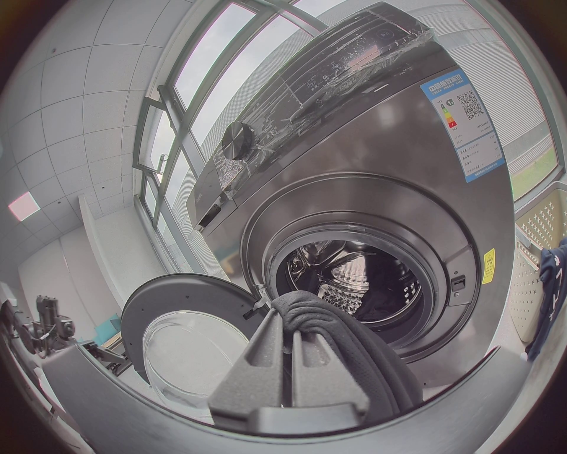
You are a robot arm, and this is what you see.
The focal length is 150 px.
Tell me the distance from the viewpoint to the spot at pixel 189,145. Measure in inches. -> 51.8
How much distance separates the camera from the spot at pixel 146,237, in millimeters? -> 2796
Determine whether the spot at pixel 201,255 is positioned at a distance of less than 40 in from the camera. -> Nope.
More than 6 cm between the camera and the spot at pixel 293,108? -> Yep.
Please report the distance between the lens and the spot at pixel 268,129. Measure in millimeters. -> 179
